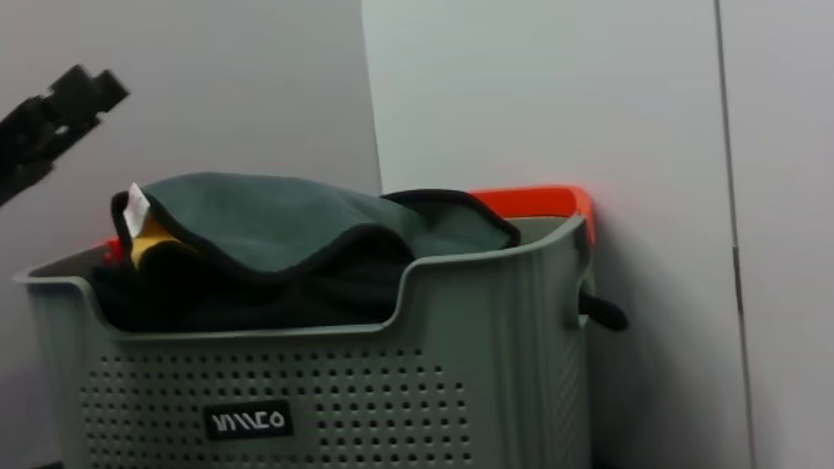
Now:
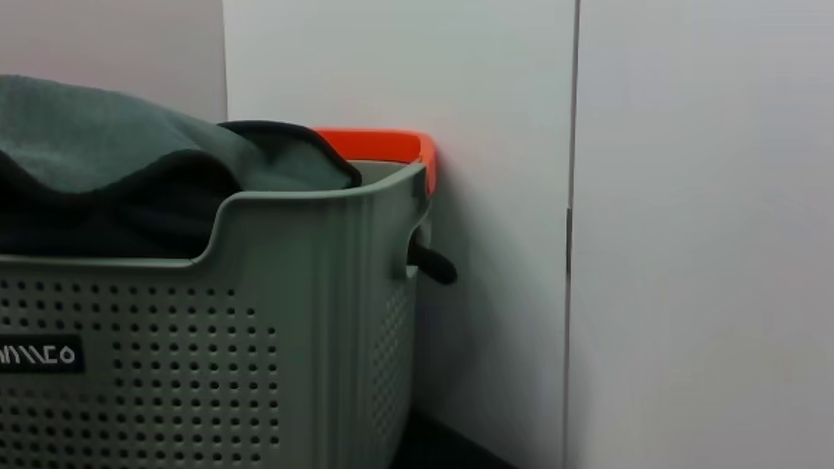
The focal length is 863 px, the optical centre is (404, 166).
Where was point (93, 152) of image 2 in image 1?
[282, 233]
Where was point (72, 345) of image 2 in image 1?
[280, 410]
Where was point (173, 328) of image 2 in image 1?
[369, 388]
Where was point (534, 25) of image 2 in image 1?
[676, 72]
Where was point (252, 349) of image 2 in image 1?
[442, 404]
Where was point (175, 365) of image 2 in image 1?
[373, 423]
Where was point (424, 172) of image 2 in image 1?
[584, 224]
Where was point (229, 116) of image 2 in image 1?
[384, 188]
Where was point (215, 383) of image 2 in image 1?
[411, 439]
